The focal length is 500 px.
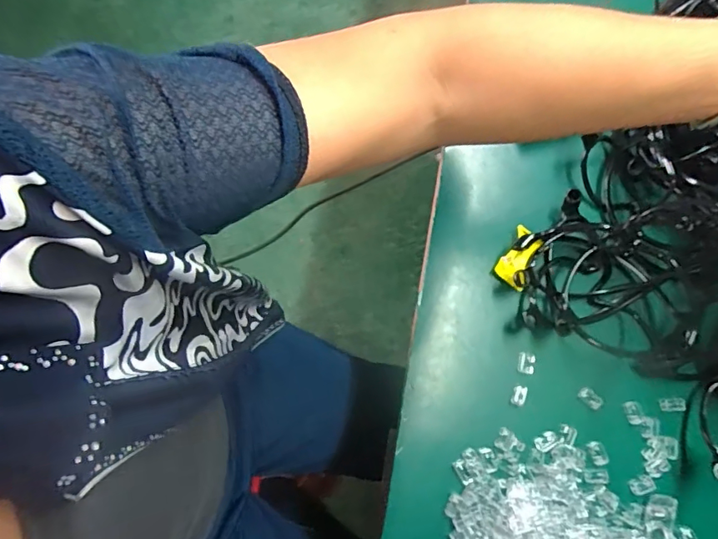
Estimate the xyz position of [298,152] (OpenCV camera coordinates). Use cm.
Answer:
(-2.7, -5.3, 22.4)

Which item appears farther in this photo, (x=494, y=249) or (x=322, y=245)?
(x=322, y=245)

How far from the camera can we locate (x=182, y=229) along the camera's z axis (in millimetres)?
221

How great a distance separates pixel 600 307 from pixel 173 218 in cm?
35.8

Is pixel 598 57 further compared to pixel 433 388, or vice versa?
pixel 433 388

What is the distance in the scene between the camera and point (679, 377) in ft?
1.37

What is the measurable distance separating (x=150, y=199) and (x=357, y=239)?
989mm

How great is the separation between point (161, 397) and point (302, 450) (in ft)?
0.98

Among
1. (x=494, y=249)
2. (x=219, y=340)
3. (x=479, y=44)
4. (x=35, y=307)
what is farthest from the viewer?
(x=494, y=249)

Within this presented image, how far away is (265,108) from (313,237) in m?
0.95

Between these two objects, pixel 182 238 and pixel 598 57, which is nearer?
pixel 182 238

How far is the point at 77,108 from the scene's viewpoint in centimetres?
17.8

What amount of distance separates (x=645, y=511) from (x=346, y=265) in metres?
0.85

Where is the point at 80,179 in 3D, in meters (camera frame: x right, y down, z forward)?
(-0.099, -0.032, 0.176)

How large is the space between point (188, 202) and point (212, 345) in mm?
179

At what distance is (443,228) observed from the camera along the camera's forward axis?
432mm

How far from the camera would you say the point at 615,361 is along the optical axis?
420 millimetres

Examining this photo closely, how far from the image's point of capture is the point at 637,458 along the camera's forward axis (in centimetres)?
40.1

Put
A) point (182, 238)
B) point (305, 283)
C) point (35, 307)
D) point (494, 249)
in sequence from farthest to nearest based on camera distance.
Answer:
point (305, 283) > point (494, 249) > point (182, 238) > point (35, 307)

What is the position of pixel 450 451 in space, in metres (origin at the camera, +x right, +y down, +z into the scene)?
(0.073, 0.145, 0.394)

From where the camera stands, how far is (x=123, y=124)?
0.19m

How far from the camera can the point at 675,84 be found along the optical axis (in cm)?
25.8

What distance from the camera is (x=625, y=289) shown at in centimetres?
41.7
